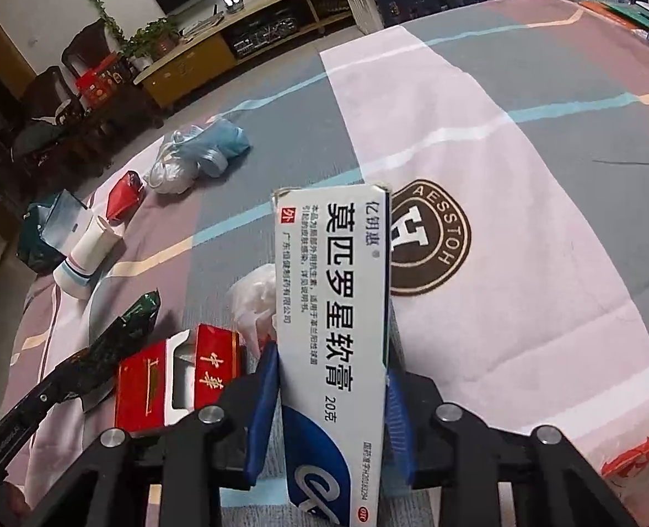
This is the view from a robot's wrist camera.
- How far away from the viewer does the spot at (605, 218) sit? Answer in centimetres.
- 15.0 cm
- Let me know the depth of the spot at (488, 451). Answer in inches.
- 2.4 in
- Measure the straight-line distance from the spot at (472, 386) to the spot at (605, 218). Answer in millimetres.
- 130 mm
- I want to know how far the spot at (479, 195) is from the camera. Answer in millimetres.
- 194 mm
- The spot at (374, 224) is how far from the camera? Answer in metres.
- 0.092 m
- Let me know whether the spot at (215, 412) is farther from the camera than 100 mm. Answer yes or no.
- No
